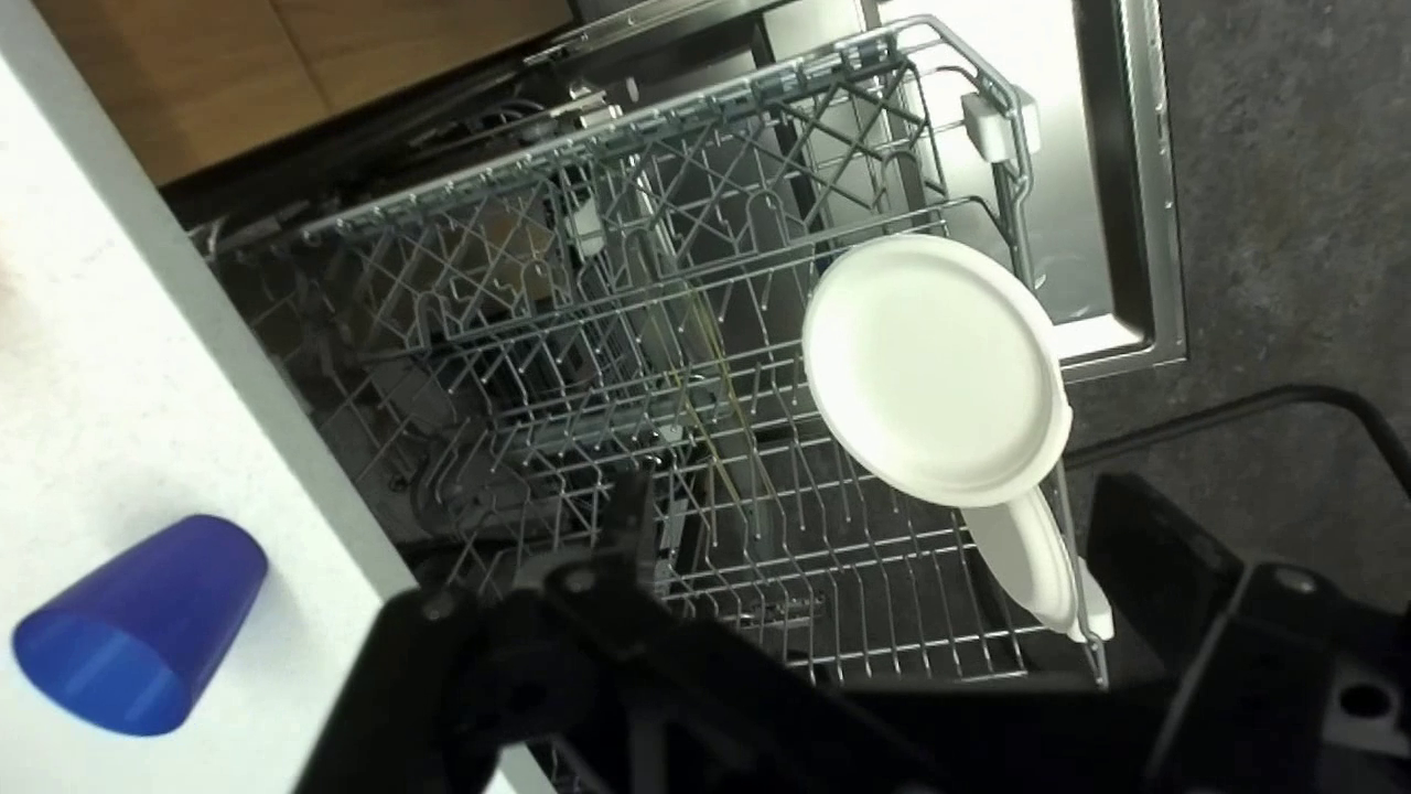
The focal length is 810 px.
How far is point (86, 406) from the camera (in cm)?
39.4
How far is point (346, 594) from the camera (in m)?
0.42
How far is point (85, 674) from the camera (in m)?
0.36
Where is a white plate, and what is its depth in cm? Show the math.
Location: (928, 351)
Edge pixels: (902, 235), (964, 507)
Apparent size = √((964 - 902)² + (507 - 235)²) = 279 px
Actual size ≈ 17.5 cm
Distance = focal length × actual size / apparent size = 810 × 17.5 / 279 = 50.8 cm
